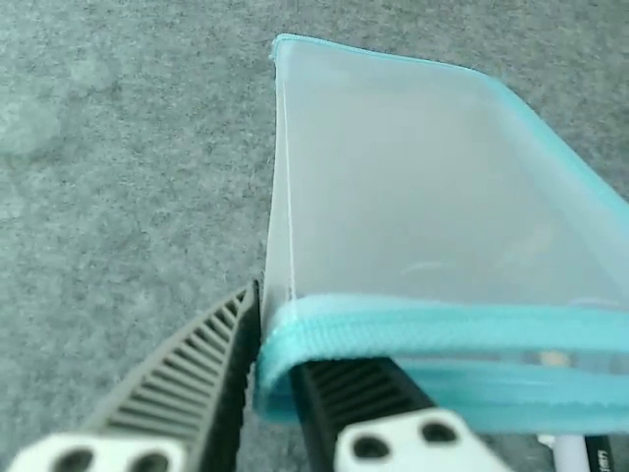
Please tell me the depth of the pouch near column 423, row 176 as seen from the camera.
22.0 cm
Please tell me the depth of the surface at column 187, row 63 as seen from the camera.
25.8 cm
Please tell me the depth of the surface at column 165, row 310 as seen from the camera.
19.3 cm
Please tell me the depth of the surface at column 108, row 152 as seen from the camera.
22.6 cm
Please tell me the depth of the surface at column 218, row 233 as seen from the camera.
21.2 cm
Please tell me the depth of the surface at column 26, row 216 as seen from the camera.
20.7 cm
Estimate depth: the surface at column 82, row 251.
20.2 cm
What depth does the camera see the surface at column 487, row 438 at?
18.2 cm
